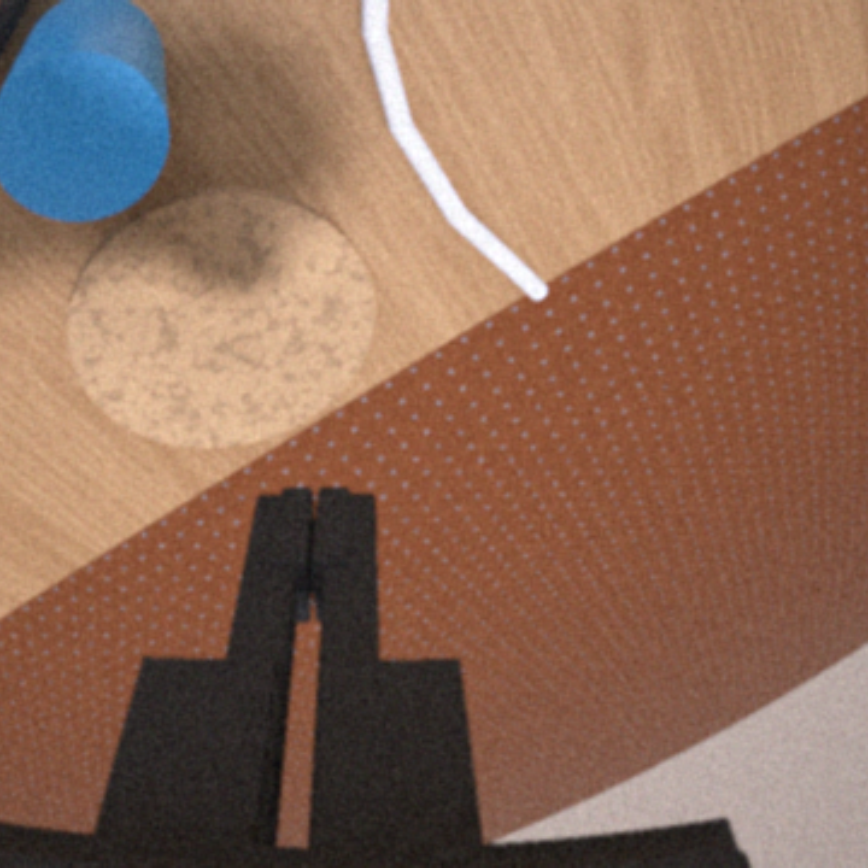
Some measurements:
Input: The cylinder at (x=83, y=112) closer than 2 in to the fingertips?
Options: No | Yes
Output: No
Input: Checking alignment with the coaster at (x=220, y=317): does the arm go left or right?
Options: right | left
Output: left
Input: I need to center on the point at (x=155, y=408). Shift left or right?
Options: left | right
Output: left
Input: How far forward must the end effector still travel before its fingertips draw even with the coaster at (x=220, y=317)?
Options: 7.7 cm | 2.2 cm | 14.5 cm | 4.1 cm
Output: 7.7 cm
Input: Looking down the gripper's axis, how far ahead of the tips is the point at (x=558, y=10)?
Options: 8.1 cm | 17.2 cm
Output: 8.1 cm
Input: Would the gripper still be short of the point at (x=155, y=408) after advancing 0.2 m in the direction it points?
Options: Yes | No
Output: No
